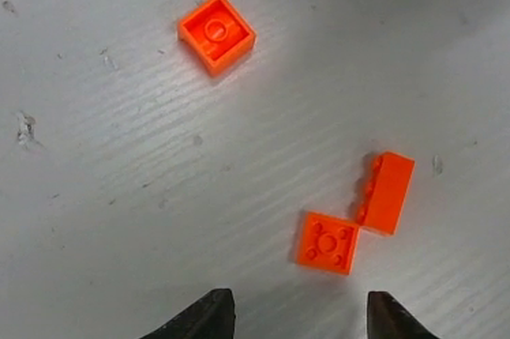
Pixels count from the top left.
Would it be wrong to deny that the small orange lego at 217,33 is to the left of the orange two-stud lego at 386,188, from the camera's perspective?
Answer: yes
If y counts upward from the bottom of the image, does min(y of the small orange lego at 217,33, y of the orange two-stud lego at 386,188) equal the y of the small orange lego at 217,33?
Answer: no
